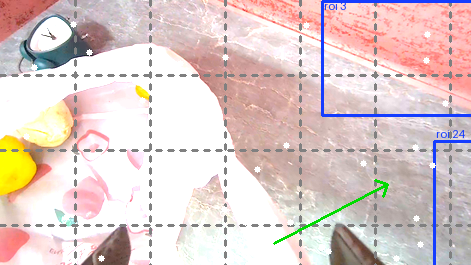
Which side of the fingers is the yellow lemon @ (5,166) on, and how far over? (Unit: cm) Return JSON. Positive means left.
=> {"left_cm": 27.4}
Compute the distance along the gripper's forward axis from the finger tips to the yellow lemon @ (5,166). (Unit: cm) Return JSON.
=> {"result_cm": 18.1}
